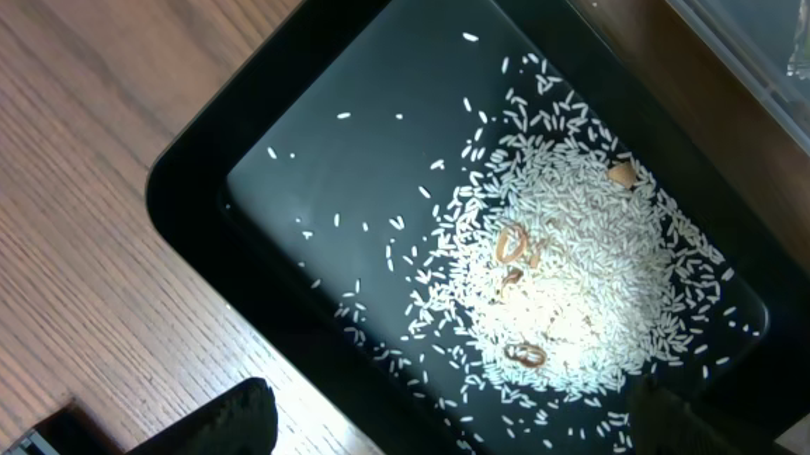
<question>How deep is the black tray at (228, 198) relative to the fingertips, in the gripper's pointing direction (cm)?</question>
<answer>Around 14.3 cm forward.</answer>
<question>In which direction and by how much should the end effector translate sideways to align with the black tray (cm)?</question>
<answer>Just about 11.1 cm to the left.</answer>
